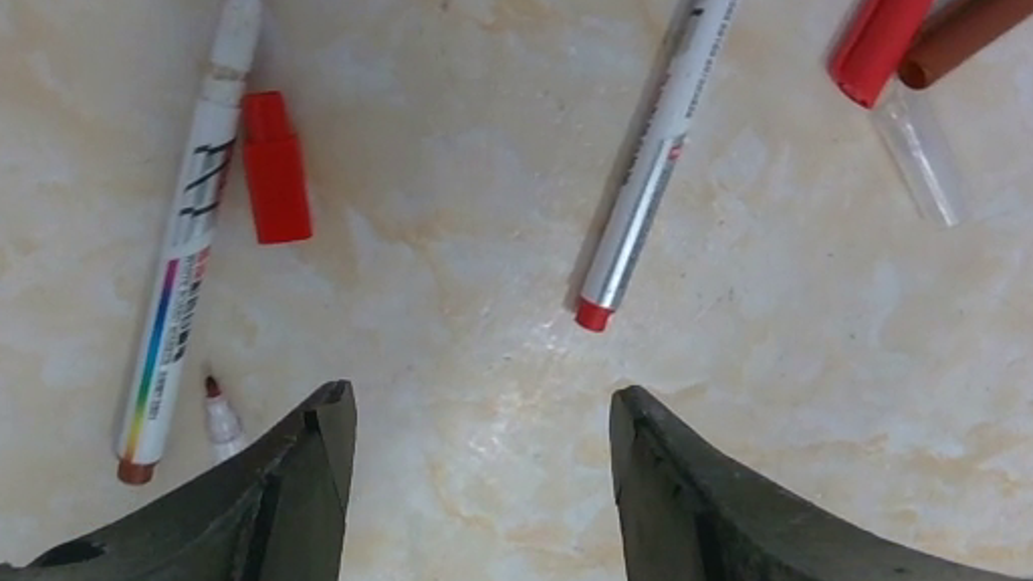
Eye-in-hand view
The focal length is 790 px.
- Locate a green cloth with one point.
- not found
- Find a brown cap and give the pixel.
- <975, 27>
